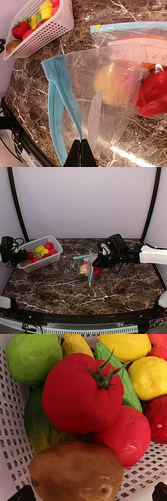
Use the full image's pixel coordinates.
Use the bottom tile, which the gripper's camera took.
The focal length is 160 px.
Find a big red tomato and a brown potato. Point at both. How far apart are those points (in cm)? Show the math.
Big red tomato: at (81, 392), depth ~ 11.9 cm
Brown potato: at (76, 476), depth ~ 10.9 cm
Difference in the image plane ~ 6.1 cm
Depth difference = 11.9 - 10.9 = 1.0 cm
Straight-line distance = sqrt(difference in the image plane**2 + depth difference**2) = sqrt(6.1**2 + 1.0**2) = 6.2 cm
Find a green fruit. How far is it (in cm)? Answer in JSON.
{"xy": [31, 353], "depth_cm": 15.7}
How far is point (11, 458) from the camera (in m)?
0.12
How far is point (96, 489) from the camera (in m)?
0.11
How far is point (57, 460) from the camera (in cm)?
11.3
